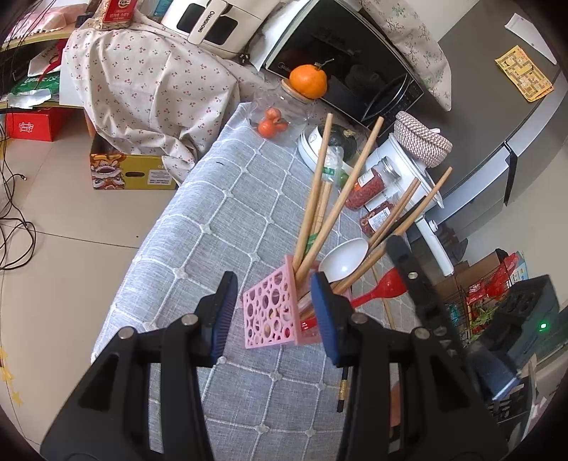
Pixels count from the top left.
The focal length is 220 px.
- Can you tell how far pixel [291, 246] is from the camera? Answer in a sentence.
- From the lens, pixel [291, 246] is about 0.329 metres away.
- Is pixel [275, 219] or pixel [219, 237] the nearer one? Answer in a sentence.
- Of the two, pixel [275, 219] and pixel [219, 237], the one nearest the camera is pixel [219, 237].
- Not the pixel distance, the real one: how far is pixel [225, 62] from pixel [124, 296]? Answer in a sentence.
- The real-world distance between pixel [225, 62] and pixel [124, 296] is approximately 0.503 metres.
- Tell me how far into the scene pixel [271, 159] sits, measured from the camera. Answer in a sentence.
- Relative to the camera, pixel [271, 159] sits at a depth of 0.420 metres.
- Which of pixel [225, 62] and pixel [124, 296] is the camera farther from? Answer in a sentence.
- Of pixel [225, 62] and pixel [124, 296], the one farther from the camera is pixel [225, 62].
- How far back from the lens is pixel [411, 129]? Answer in a sentence.
- The distance between the lens and pixel [411, 129] is 0.405 metres.
- Estimate the distance that separates pixel [411, 129] and pixel [219, 237]. Answer in a sentence.
- Going straight from pixel [411, 129] to pixel [219, 237] covers 0.477 metres.
